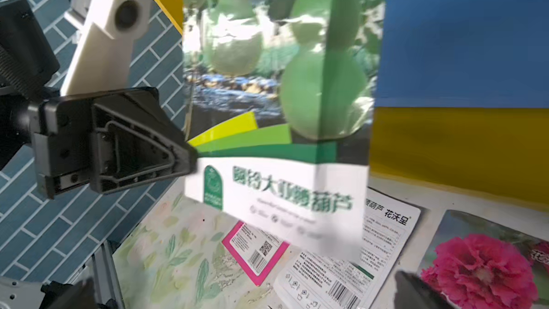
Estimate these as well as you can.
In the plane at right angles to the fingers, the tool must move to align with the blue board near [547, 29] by twenty-five centimetres right and three centimetres up.
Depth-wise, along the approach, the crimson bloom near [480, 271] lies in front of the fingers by fourteen centimetres.
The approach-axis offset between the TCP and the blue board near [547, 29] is nineteen centimetres.
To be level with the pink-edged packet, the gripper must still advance twenty-seven centimetres.
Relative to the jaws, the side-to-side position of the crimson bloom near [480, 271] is twenty-three centimetres right.
